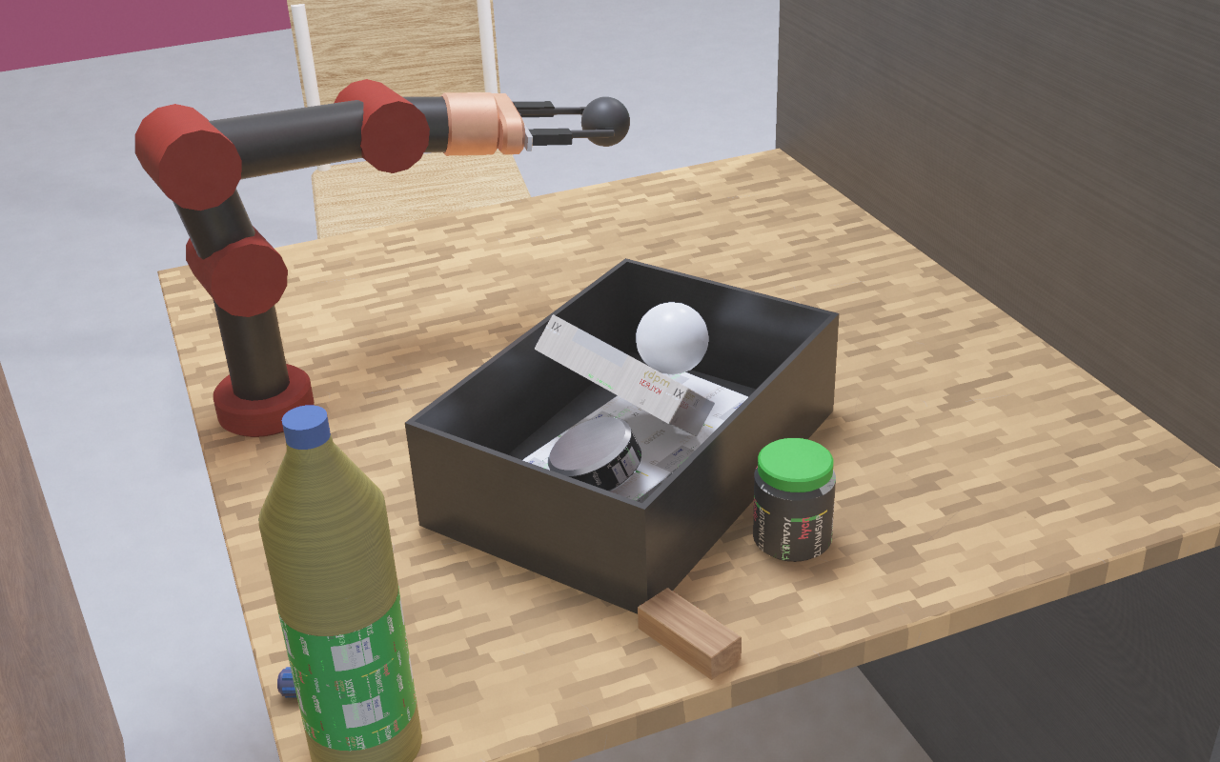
What depth does the camera see the bottle at pixel [338, 600] at?
Options: 93 centimeters | 46 centimeters | 23 centimeters
93 centimeters
Is the distance from the camera to the box at pixel [624, 376] greater than the distance to the ball at pixel [606, 119]?
Options: Yes | No
No
How far off is the block at pixel [689, 633] from whoever took this picture?
Options: 29 centimeters | 46 centimeters | 72 centimeters | 112 centimeters
112 centimeters
Estimate the true distance between pixel [723, 496] and the block at pixel [689, 633].
Options: 17 centimeters | 10 centimeters | 6 centimeters
17 centimeters
Tell me which of pixel [190, 452] and pixel [519, 521] sits nearer to the lens.
Options: pixel [190, 452] | pixel [519, 521]
pixel [519, 521]
